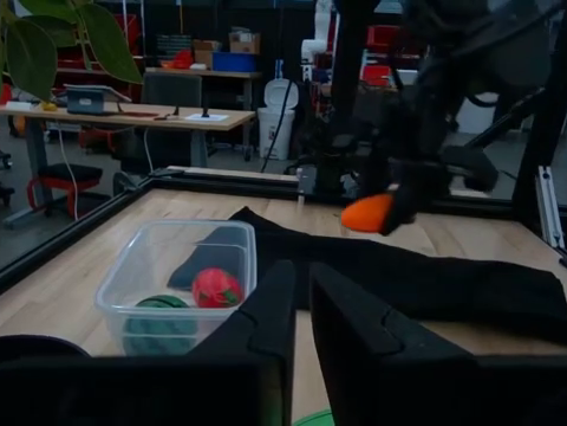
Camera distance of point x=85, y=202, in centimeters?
270.7 centimeters
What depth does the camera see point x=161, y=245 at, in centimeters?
44.4 centimeters
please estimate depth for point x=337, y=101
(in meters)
0.668 meters
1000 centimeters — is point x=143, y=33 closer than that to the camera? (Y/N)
Y
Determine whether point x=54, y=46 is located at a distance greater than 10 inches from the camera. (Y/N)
N
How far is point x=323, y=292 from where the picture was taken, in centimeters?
8.8 centimeters
